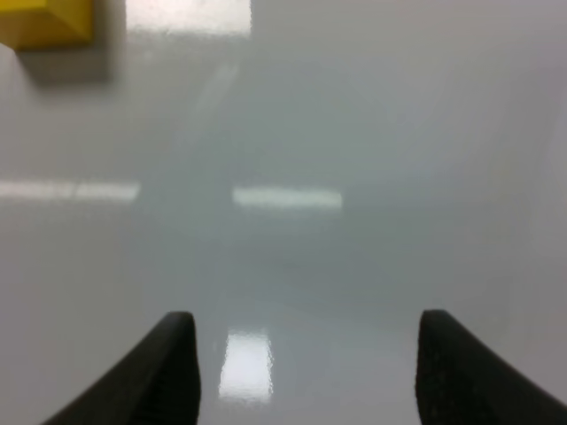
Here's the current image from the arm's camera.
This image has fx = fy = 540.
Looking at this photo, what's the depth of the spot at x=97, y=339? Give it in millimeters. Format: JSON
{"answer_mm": 103}
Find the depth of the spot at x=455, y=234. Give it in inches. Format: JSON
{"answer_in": 13.9}
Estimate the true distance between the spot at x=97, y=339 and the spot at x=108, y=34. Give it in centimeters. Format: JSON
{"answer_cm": 30.7}
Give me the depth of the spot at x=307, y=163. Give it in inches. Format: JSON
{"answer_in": 14.1}
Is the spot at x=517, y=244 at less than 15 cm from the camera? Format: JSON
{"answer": false}
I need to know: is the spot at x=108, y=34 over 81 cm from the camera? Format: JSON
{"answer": false}
